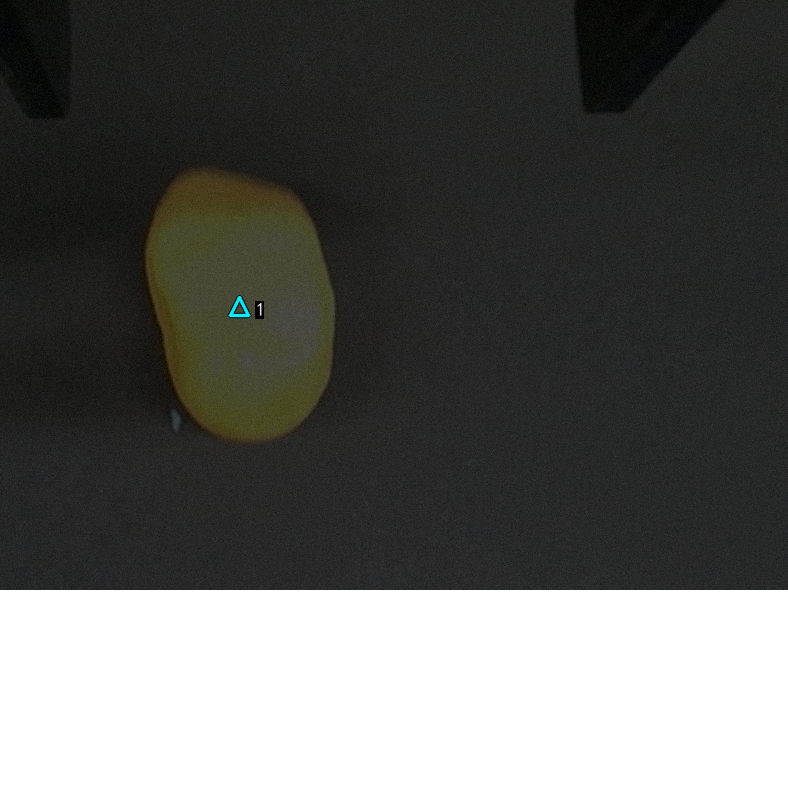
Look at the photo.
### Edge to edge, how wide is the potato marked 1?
5.8 cm

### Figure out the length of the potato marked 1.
9.3 cm

